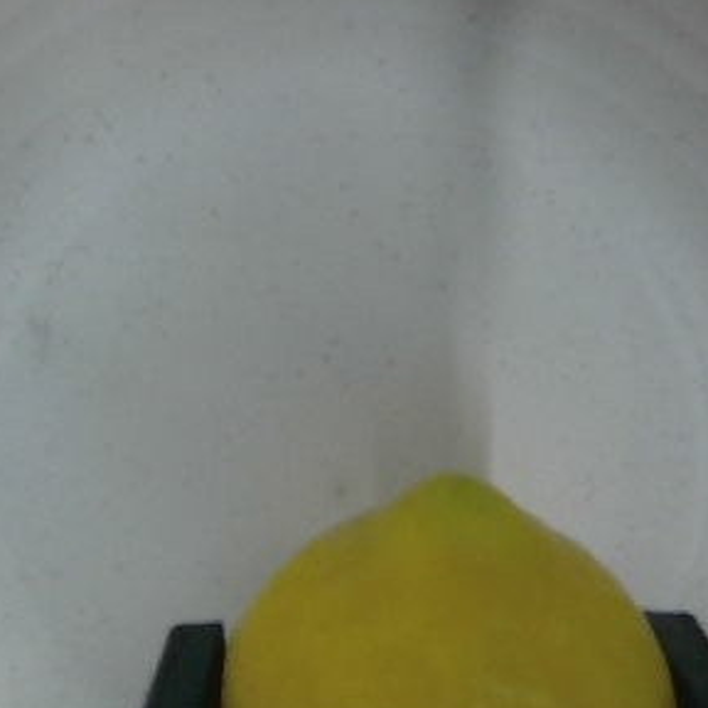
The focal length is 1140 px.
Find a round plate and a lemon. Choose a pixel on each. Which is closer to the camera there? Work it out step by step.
Round plate: pixel (276, 153), depth ~ 16.9 cm
Lemon: pixel (451, 684), depth ~ 12.2 cm
Compare the depths: 12.2 < 16.9
Closer: lemon
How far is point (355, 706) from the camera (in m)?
0.12
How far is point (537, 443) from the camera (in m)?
0.18
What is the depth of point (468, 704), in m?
0.12
